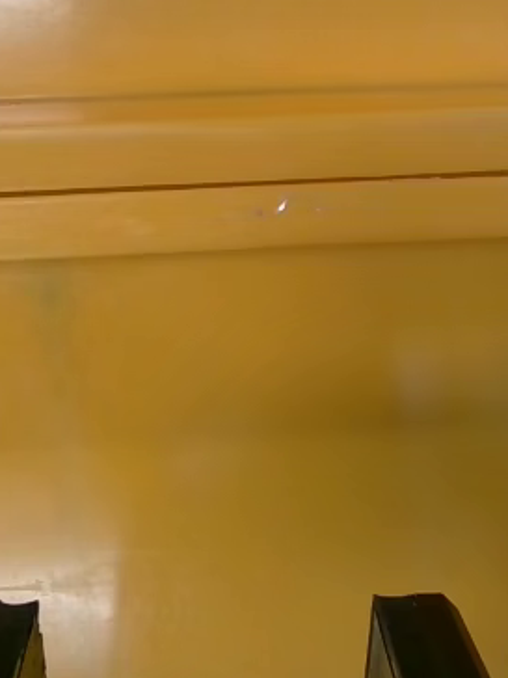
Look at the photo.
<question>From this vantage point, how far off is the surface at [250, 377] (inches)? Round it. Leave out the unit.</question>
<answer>10</answer>
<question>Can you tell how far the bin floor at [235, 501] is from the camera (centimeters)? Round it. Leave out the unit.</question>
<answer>27</answer>
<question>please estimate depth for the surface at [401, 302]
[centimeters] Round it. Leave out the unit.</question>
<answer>25</answer>
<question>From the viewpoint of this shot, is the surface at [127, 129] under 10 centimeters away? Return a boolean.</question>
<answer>false</answer>
